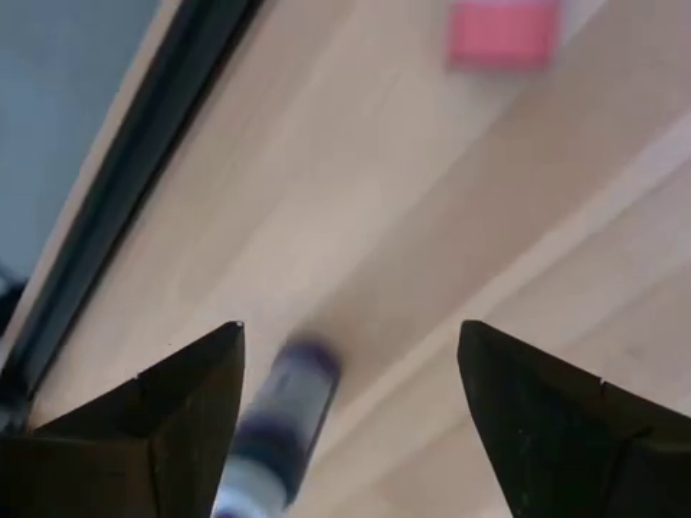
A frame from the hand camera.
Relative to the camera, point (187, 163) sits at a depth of 21.5 centimetres.
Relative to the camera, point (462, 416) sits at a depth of 23.3 centimetres.
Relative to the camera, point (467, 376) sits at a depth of 10.4 centimetres.
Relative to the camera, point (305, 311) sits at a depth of 23.0 centimetres.
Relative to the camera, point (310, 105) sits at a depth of 19.5 centimetres.
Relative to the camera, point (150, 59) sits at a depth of 19.1 centimetres.
